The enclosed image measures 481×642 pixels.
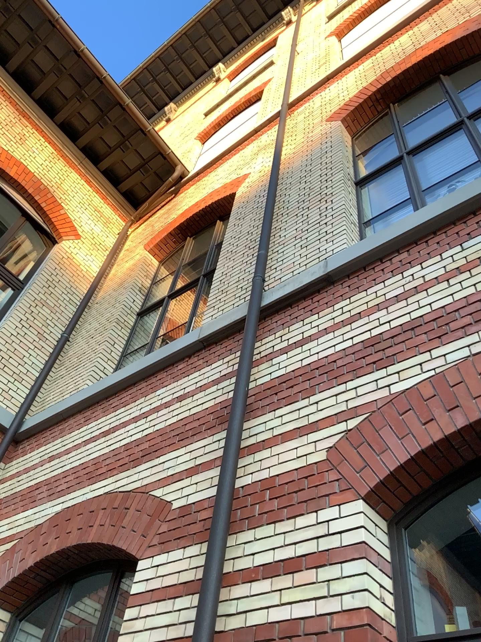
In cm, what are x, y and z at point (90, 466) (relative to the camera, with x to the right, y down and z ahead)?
(-127, 129, 452)

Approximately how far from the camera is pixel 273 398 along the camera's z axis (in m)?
3.46

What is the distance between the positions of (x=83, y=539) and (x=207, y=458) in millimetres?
1207

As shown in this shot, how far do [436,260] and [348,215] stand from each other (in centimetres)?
148

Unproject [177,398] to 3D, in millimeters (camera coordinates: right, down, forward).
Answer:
(-500, 678, 4309)

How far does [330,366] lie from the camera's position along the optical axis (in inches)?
132

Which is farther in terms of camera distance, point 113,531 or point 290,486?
point 113,531

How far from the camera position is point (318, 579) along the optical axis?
94.3 inches

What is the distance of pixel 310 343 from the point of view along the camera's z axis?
364 centimetres

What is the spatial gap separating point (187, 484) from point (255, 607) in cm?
109

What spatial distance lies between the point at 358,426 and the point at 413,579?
0.81m

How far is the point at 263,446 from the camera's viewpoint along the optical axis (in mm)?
3223

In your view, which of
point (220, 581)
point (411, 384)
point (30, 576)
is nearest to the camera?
point (220, 581)

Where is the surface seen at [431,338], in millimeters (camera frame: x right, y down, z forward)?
(1063, 131, 2957)

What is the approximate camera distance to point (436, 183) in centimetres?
484

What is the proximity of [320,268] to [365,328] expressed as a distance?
0.82 m

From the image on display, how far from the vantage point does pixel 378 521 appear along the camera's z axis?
2.50 meters

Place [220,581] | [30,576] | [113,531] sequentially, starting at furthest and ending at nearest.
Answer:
[30,576] → [113,531] → [220,581]

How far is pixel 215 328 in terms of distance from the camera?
4641 mm

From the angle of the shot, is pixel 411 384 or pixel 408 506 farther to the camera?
pixel 411 384

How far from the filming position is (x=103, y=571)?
13.4 feet

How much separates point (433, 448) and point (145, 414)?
8.64ft
